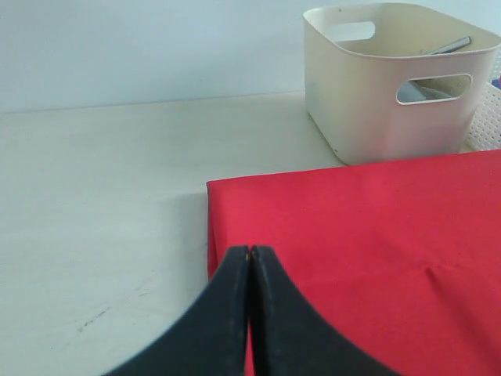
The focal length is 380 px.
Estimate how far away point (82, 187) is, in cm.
46.7
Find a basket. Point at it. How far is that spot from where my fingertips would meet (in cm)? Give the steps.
Where the fingertips would meet: at (254, 273), depth ≈ 12.0 cm
Basket: at (355, 77), depth ≈ 40.7 cm
Forward = object depth − fingertip depth = 40.7 − 12.0 = 28.7 cm
Right of the fingertips ≈ 11.1 cm
Down from the fingertips ≈ -13.0 cm
Straight-line distance = √(forward² + right² + down²) = √(28.7² + 11.1² + (-13.0)²) = 33.4 cm
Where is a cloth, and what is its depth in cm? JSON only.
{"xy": [388, 246], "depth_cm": 35.5}
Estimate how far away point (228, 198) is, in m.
0.406
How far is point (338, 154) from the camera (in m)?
0.483
